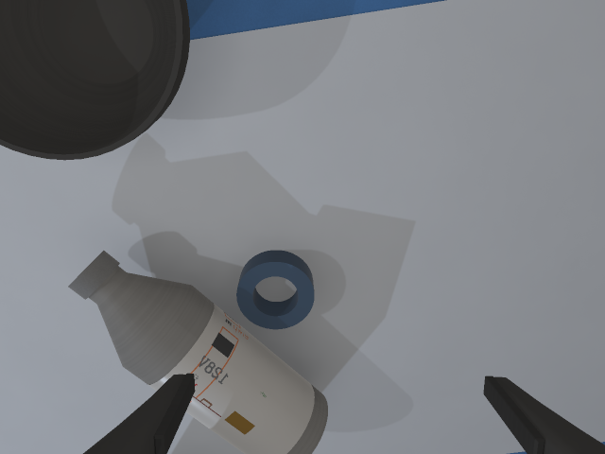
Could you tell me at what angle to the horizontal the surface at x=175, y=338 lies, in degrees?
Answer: About 36°.
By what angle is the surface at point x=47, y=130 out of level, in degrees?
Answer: About 74°.
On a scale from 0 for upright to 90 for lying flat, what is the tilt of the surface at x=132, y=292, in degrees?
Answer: About 32°.
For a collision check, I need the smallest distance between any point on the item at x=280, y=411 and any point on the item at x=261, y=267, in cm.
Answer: About 0.7 cm.
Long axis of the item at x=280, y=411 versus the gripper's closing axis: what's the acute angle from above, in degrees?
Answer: About 46°.
